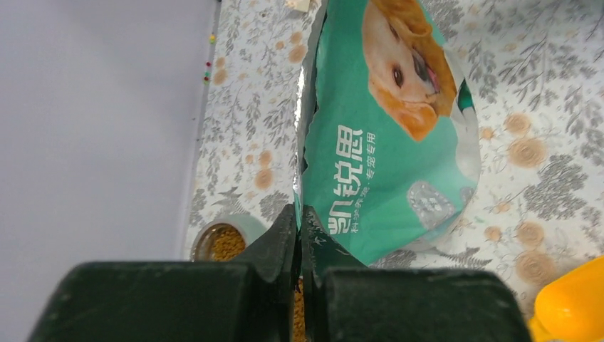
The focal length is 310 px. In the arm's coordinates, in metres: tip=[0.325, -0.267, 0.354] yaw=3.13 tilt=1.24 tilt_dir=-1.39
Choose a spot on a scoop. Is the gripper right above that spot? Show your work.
Scoop: at (567, 320)
Spot straight below the gripper: (415, 253)
Error right in the image ≈ 0.149 m
Error up in the image ≈ -0.074 m
Image right, in the arm's axes = (cos(yaw), sin(yaw)) = (cos(3.13), sin(3.13)) = (-1.000, 0.012)
Image up, in the arm's axes = (-sin(yaw), cos(yaw)) = (-0.012, -1.000)
Move = error right · image right + error up · image up = 0.149 · (-1.000, 0.012) + (-0.074) · (-0.012, -1.000) = (-0.148, 0.076) m
Goal = tip + move = (0.325, -0.267) + (-0.148, 0.076) = (0.177, -0.191) m
Length of the move = √((-0.148)² + 0.076²) = 0.166 m
Lined up (within 0.02 m)? 0.166 ≥ 0.02, so no
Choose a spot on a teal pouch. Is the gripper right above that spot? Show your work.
Teal pouch: at (391, 174)
Spot straight below the gripper: (415, 253)
Error right in the image ≈ 0.033 m (measured in the arm's xy plane; from this camera angle, the point appears left of the landing spot)
Error up in the image ≈ 0.033 m
Image right, in the arm's axes = (cos(yaw), sin(yaw)) = (cos(3.13), sin(3.13)) = (-1.000, 0.012)
Image up, in the arm's axes = (-sin(yaw), cos(yaw)) = (-0.012, -1.000)
Move = error right · image right + error up · image up = 0.033 · (-1.000, 0.012) + 0.033 · (-0.012, -1.000) = (-0.033, -0.033) m
Goal = tip + move = (0.325, -0.267) + (-0.033, -0.033) = (0.292, -0.300) m
Length of the move = √((-0.033)² + (-0.033)²) = 0.047 m
Lined up (within 0.02 m)? 0.047 ≥ 0.02, so no
